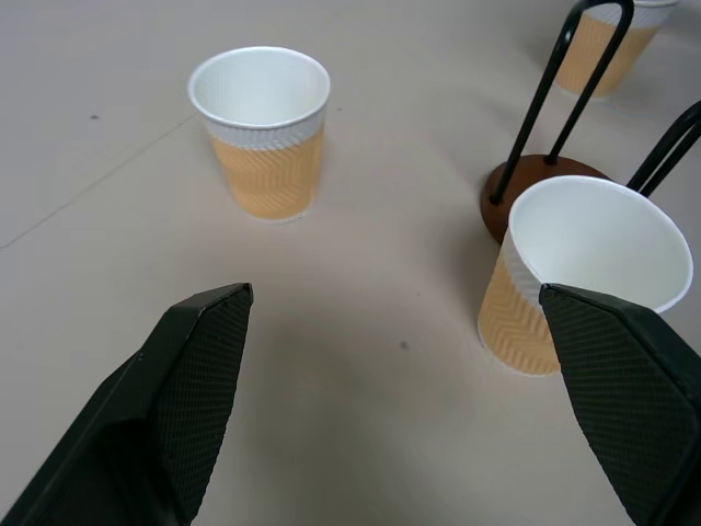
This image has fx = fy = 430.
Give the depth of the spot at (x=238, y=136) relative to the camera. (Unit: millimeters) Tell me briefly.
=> The spot at (x=238, y=136) lies at roughly 221 millimeters from the camera.
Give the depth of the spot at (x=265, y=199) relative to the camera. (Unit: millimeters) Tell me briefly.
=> The spot at (x=265, y=199) lies at roughly 265 millimeters from the camera.
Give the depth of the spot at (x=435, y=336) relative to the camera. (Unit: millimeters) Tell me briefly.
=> The spot at (x=435, y=336) lies at roughly 243 millimeters from the camera.
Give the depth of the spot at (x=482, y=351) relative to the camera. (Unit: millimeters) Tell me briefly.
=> The spot at (x=482, y=351) lies at roughly 238 millimeters from the camera.
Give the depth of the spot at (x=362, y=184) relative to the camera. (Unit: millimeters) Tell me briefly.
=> The spot at (x=362, y=184) lies at roughly 311 millimeters from the camera.
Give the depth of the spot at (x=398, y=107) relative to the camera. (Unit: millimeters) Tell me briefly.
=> The spot at (x=398, y=107) lies at roughly 363 millimeters from the camera.
